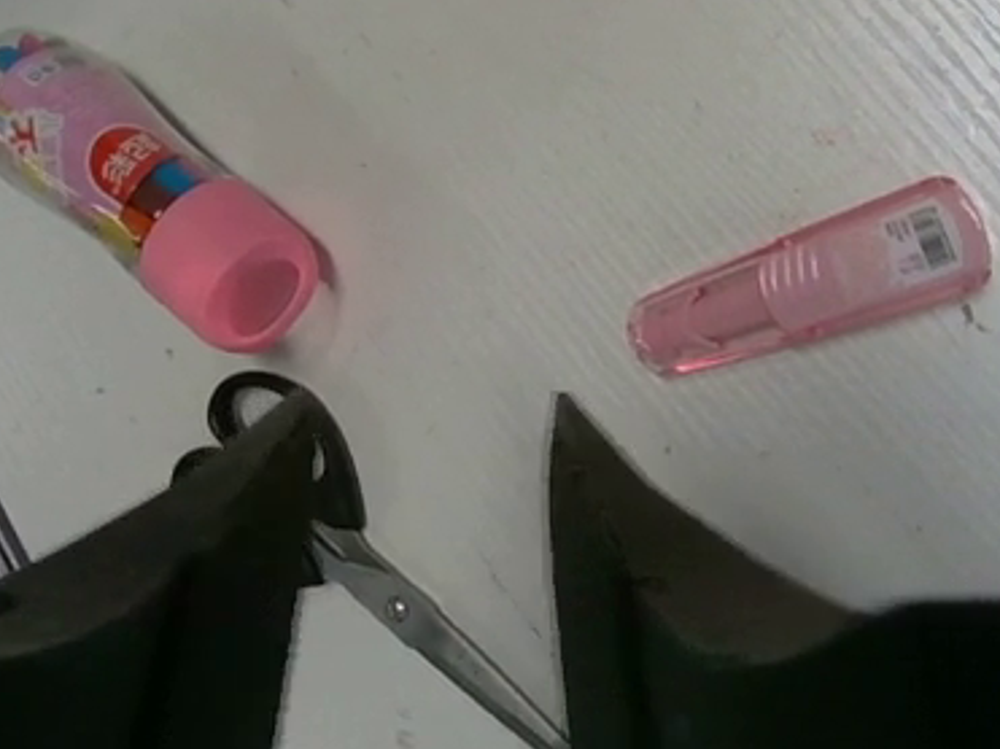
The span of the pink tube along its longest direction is 0.08 metres.
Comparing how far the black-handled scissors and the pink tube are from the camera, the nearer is the pink tube.
